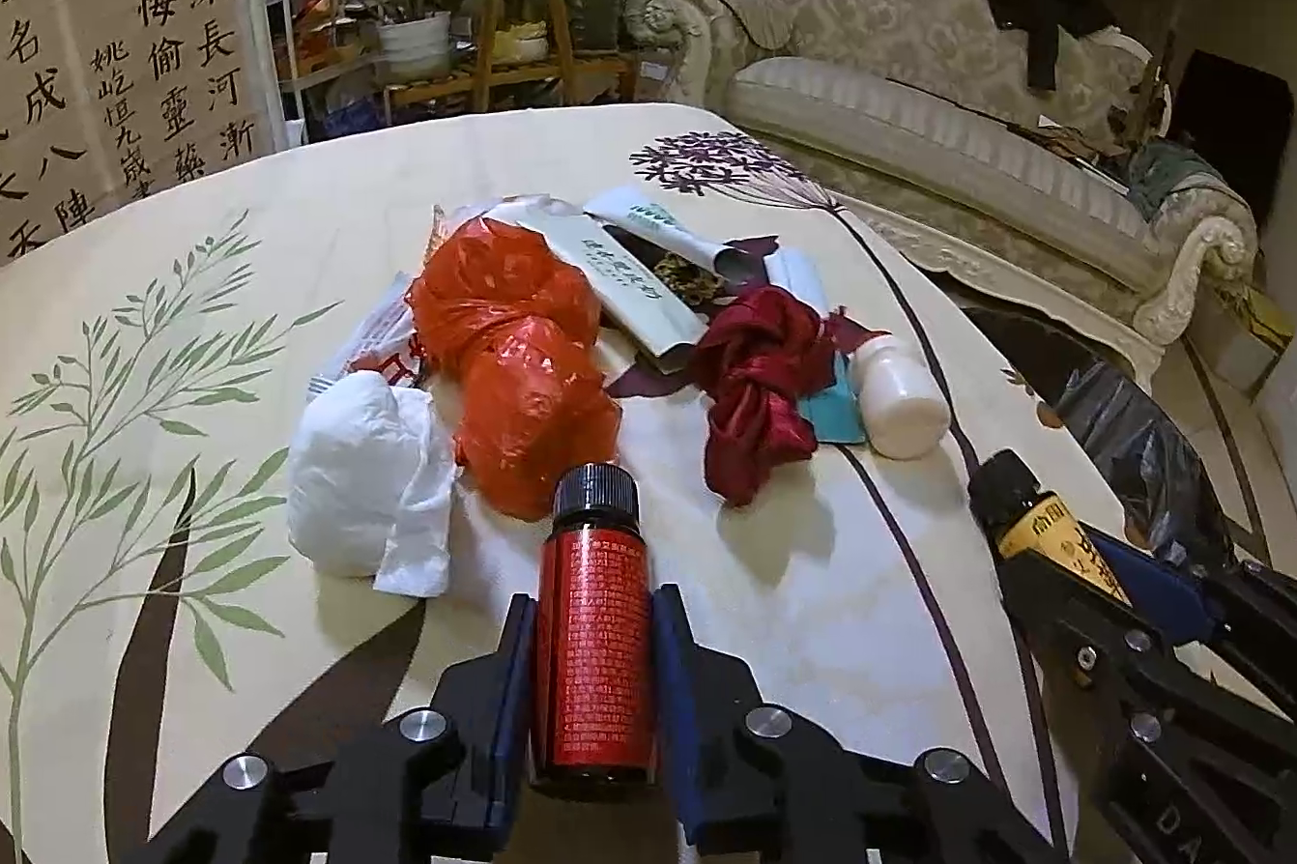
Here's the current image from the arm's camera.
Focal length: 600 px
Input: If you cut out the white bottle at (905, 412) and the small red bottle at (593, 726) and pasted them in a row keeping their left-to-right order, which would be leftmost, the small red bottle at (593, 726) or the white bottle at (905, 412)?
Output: the small red bottle
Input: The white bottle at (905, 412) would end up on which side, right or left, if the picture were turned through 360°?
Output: right
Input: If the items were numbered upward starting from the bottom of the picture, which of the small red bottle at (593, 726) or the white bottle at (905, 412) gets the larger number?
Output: the white bottle
